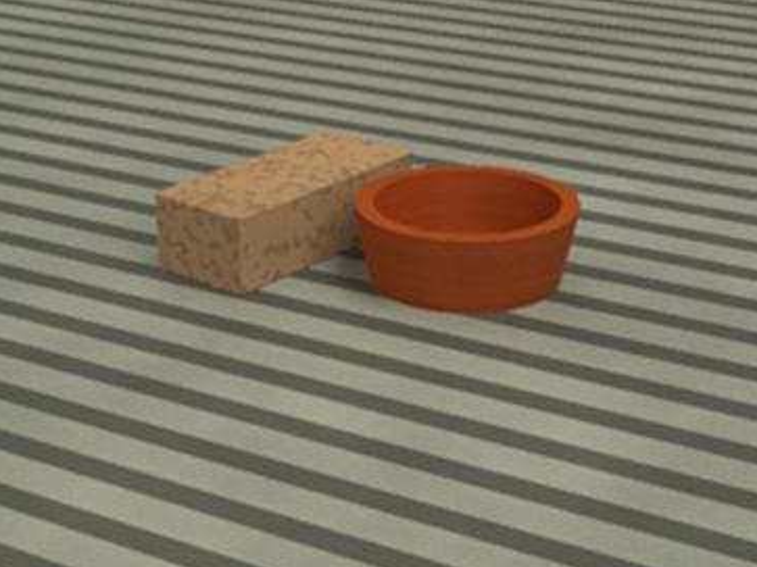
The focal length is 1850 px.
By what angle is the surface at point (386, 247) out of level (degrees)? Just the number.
79
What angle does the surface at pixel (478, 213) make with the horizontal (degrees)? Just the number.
79
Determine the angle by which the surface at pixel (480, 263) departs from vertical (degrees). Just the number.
10
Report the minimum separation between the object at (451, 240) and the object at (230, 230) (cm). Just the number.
0.5
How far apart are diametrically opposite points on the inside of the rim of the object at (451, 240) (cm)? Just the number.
4.4
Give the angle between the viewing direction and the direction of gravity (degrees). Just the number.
68
